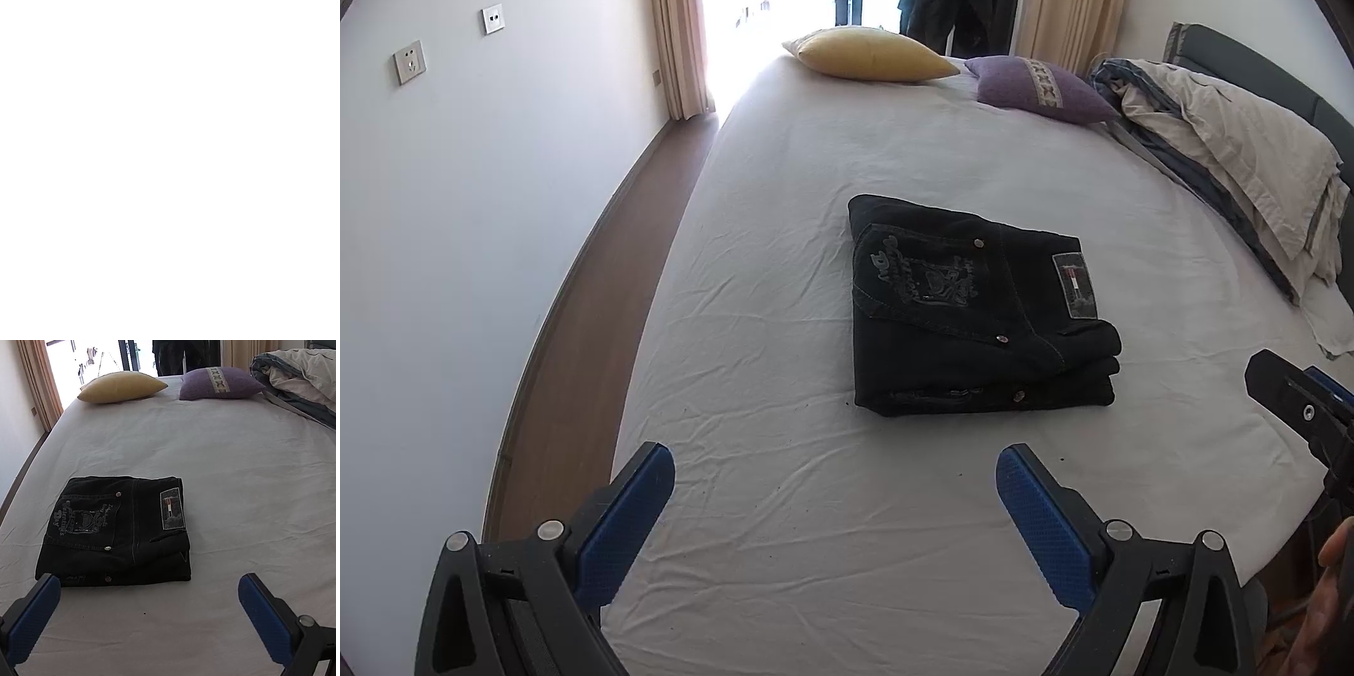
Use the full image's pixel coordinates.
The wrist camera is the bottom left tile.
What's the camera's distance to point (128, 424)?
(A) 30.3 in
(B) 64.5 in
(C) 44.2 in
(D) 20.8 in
A
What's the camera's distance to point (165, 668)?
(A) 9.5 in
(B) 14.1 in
A
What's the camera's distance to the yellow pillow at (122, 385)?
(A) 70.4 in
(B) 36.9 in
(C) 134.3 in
B
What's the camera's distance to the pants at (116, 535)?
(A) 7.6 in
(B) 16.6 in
B
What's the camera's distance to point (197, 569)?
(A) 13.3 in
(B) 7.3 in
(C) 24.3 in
A
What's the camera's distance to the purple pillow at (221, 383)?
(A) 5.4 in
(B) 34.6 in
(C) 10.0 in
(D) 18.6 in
B
